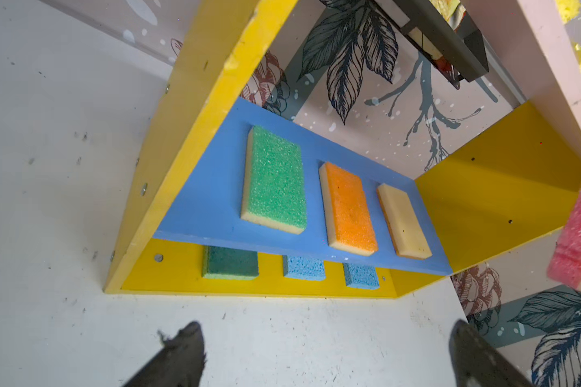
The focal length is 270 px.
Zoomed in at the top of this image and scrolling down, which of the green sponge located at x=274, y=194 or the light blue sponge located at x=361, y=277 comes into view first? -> the green sponge
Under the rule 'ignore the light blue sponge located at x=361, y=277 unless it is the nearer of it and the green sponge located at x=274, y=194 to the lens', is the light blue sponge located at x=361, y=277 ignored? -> yes
